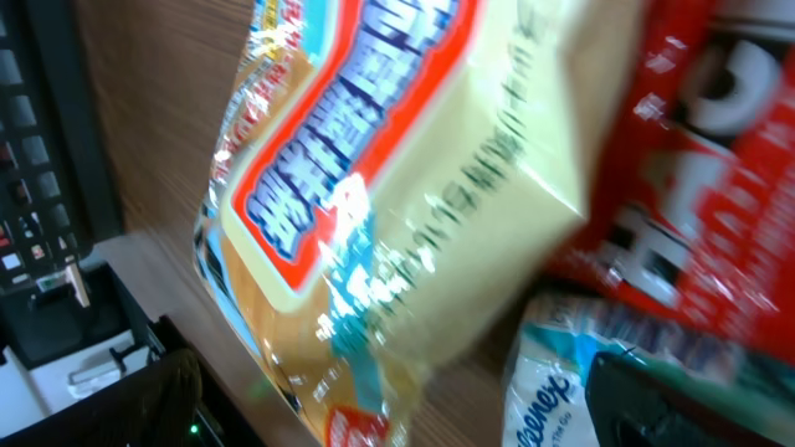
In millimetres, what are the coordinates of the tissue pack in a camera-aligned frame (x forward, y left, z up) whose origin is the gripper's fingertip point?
(7, -41, -8)
